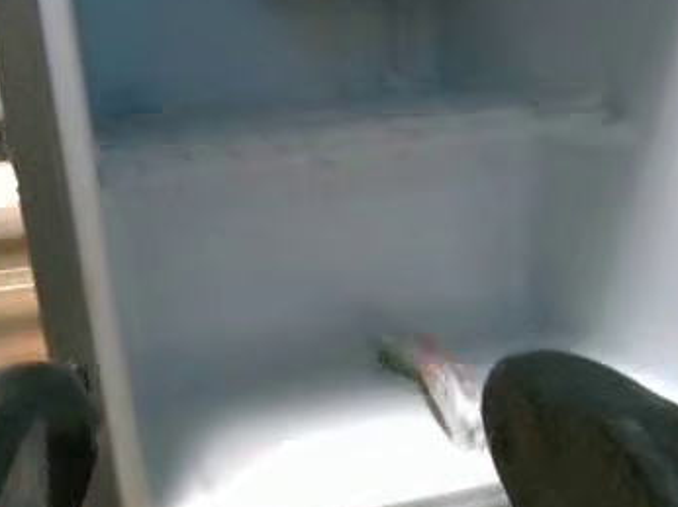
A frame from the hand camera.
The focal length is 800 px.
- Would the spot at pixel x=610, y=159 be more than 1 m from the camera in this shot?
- no
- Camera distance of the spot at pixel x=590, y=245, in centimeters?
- 59.0 cm
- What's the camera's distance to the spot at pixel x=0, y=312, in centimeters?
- 77.0 cm
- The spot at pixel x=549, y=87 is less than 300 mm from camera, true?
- no
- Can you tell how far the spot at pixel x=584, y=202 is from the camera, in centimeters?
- 58.9 cm
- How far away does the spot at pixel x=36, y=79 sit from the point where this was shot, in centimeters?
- 33.0 cm
